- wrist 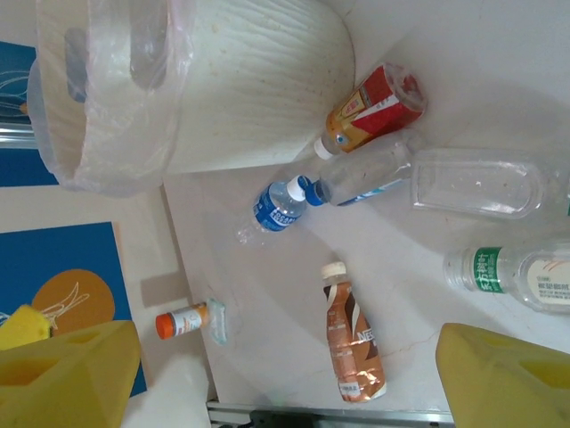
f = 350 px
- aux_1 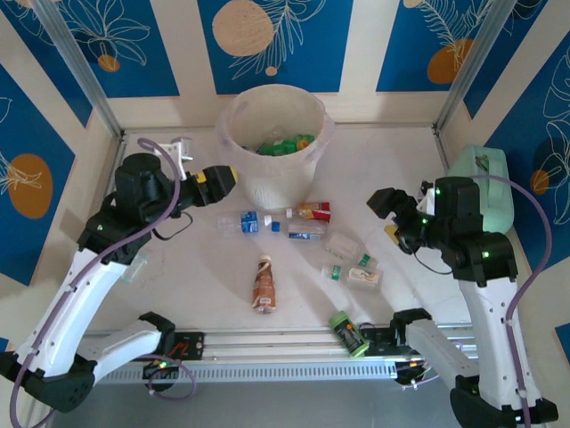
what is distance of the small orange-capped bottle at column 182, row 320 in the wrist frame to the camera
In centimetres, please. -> 74.3
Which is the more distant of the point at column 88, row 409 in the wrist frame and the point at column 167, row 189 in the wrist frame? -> point at column 167, row 189 in the wrist frame
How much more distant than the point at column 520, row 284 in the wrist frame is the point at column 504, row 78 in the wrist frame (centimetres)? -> 4.5
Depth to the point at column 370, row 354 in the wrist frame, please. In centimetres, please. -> 40.0
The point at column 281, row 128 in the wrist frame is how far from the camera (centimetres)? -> 38.8
